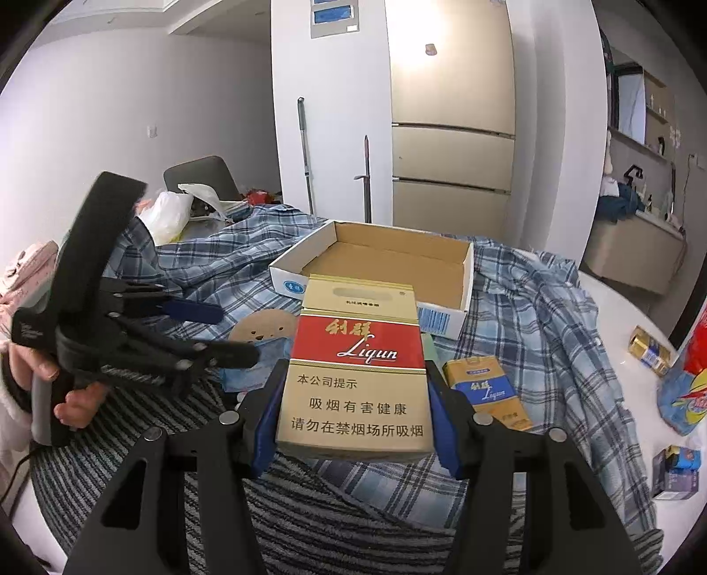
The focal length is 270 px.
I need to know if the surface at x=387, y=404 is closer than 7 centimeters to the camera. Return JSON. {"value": false}
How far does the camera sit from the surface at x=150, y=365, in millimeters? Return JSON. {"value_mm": 104}
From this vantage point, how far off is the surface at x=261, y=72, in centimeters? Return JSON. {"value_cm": 253.5}
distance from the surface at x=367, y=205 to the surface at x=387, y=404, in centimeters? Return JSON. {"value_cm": 139.7}
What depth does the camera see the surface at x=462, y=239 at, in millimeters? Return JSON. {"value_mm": 495}
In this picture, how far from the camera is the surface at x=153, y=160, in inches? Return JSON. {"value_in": 69.8}
